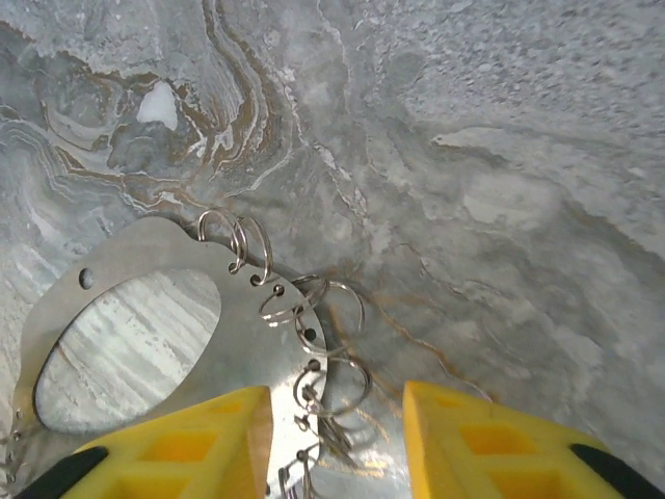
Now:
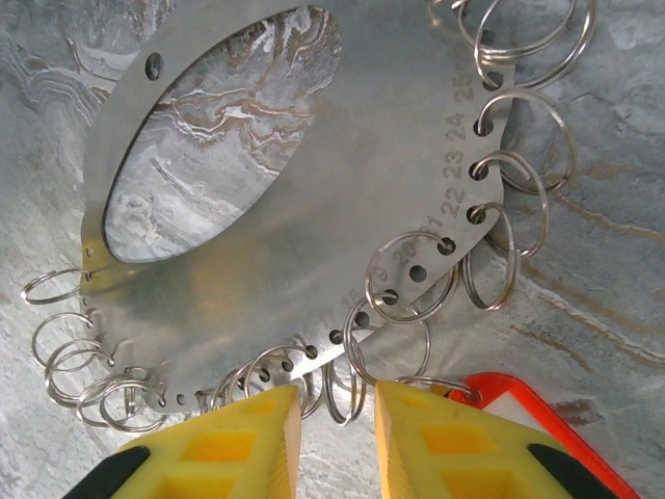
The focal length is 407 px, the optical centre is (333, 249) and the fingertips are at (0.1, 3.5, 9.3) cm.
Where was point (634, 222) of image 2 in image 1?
[423, 339]
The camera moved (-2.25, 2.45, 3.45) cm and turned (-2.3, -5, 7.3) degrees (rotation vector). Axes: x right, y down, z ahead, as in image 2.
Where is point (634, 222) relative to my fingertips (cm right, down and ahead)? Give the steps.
In image 1: (423, 339)
Lens distortion: small
With the camera's turn undone = (423, 339) rotated by (2.3, 5, -7.3) degrees = (470, 309)
Shift in x = 470 − 634 = -164 px
Pixels from centre = 470 − 333 = 137 px
Depth = (focal length × move right − pixels from centre × move ahead) ÷ shift = (407 × (-2.25) − 137 × 3.45) ÷ (-164) = (-915.75 − 472.65) ÷ (-164) = -1388.4 ÷ (-164) = 8.5 cm
Right of the camera = (x − centre x) × depth ÷ focal length = (634 − 333) × 8.5 ÷ 407 = 6.3 cm
Down from the camera = (y − centre y) × depth ÷ focal length = (222 − 249) × 8.5 ÷ 407 = -0.6 cm
From the fingertips = (right, down, depth) − fingertips = (6.3, -0.6, 8.5) − (0.1, 3.5, 9.3) = (6.2, -4.1, -0.8) cm
Is that point where the fingertips would close? no
